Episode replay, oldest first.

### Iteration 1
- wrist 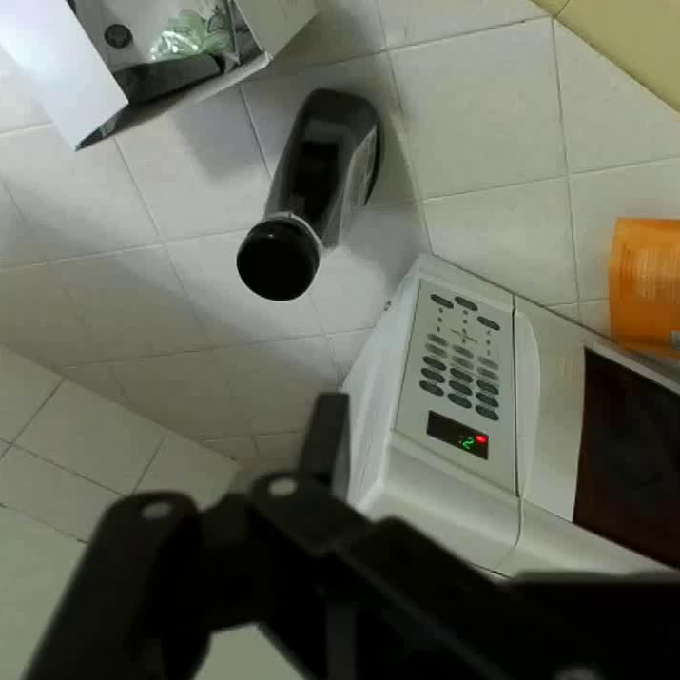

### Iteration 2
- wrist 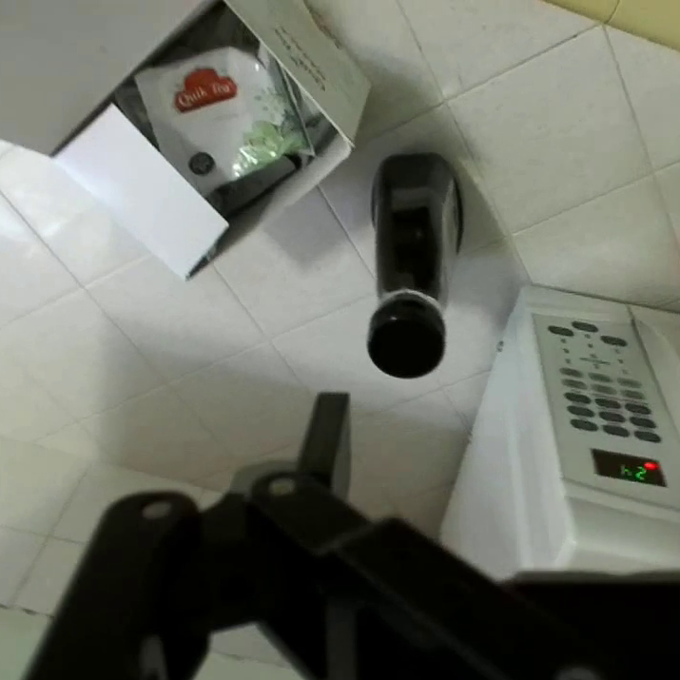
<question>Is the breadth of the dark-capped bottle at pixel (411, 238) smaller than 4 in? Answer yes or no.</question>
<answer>Yes</answer>
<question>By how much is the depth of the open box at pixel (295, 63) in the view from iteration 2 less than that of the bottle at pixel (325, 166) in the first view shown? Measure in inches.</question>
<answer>2.3 in</answer>
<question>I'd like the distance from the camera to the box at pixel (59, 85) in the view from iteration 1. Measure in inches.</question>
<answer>14.5 in</answer>
